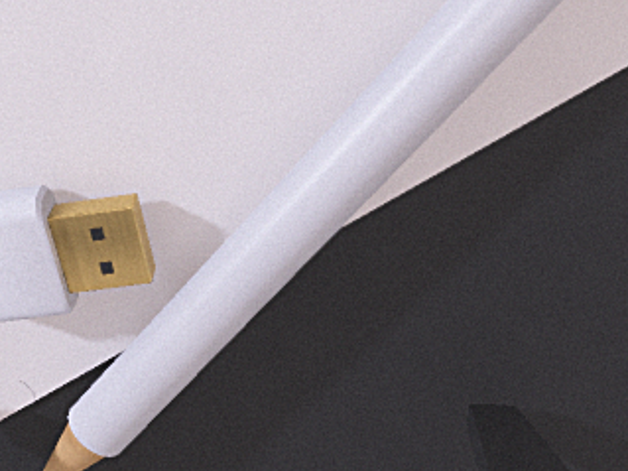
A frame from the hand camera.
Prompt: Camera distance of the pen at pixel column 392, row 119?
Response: Close to 13.1 centimeters.

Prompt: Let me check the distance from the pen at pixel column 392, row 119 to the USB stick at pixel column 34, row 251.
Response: Close to 5.1 centimeters.

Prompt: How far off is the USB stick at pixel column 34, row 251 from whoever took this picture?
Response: Roughly 14.1 centimeters.

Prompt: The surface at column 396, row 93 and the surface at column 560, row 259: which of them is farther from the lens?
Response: My answer is the surface at column 560, row 259.

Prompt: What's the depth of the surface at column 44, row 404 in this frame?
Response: Maybe 16.4 centimeters.

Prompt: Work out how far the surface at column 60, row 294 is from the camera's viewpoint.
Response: Roughly 14.4 centimeters from the viewpoint.

